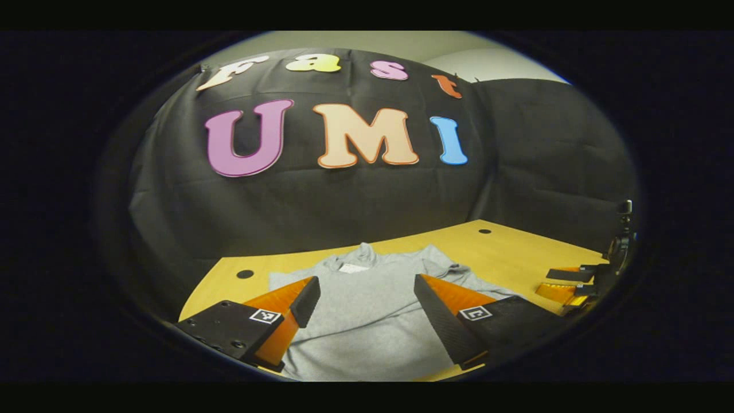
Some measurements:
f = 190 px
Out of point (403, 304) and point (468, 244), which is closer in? Point (403, 304)
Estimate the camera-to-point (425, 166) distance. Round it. 62 centimetres
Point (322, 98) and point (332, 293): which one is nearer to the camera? Point (332, 293)
